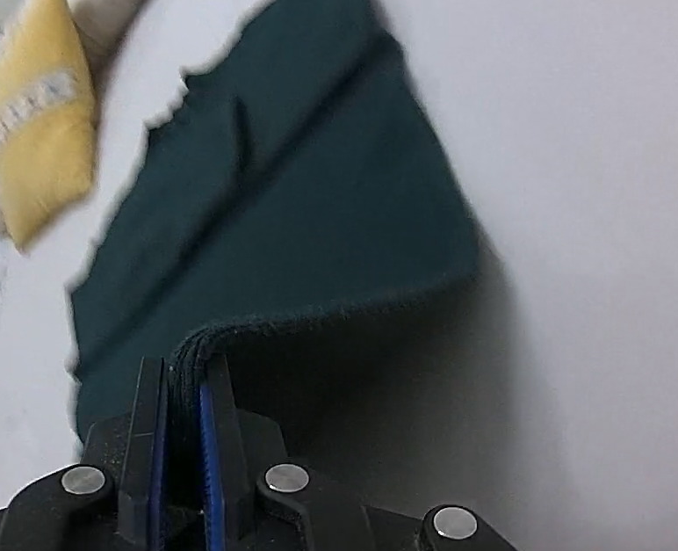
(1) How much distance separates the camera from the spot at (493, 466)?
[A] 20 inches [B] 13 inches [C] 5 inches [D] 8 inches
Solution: D
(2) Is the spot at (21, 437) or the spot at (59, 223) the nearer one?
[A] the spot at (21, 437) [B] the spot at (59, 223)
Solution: A
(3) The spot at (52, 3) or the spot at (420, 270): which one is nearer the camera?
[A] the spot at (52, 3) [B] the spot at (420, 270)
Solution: B
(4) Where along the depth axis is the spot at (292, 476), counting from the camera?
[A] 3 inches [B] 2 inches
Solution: A
